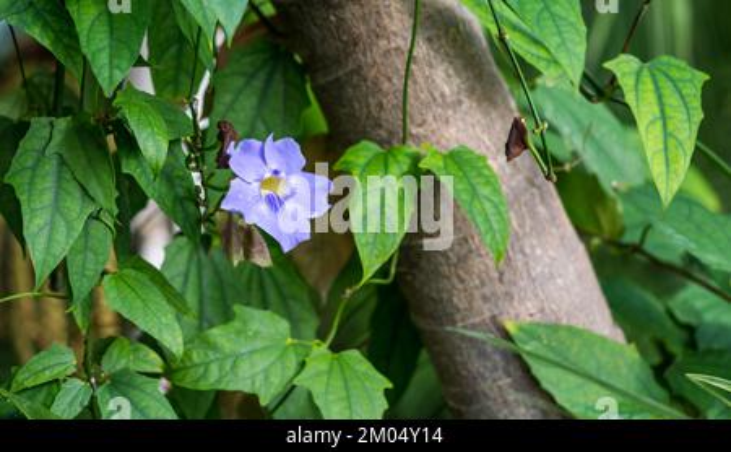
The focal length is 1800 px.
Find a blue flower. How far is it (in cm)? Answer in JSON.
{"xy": [275, 189], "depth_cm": 110.1}
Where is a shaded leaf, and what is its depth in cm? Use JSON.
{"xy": [47, 197], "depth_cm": 105.6}
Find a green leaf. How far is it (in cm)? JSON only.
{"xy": [590, 371], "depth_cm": 125.0}
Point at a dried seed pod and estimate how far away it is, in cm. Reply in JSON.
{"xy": [517, 140], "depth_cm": 111.9}
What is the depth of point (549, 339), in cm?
124.0
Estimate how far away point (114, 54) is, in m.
1.048
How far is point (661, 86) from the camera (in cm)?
112.9
